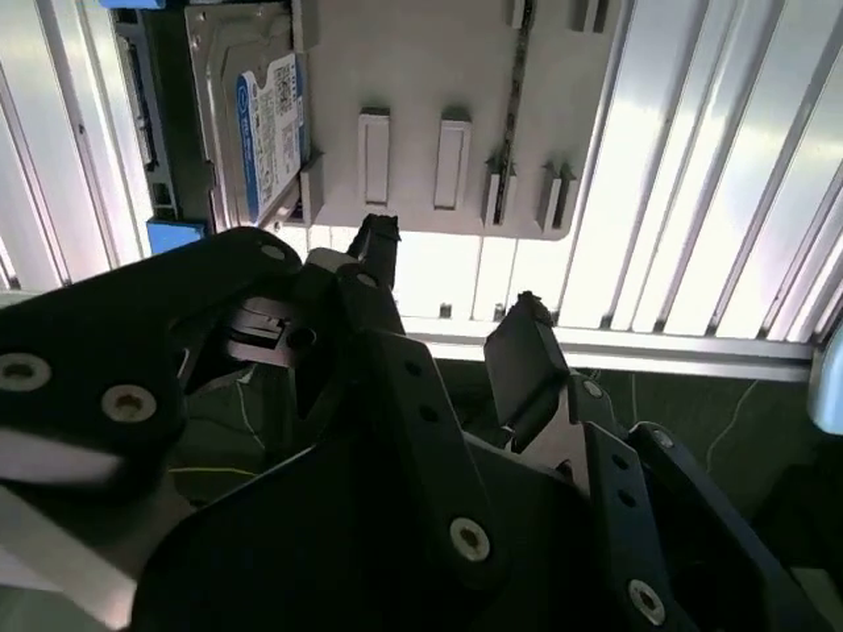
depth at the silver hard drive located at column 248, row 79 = 20.1cm
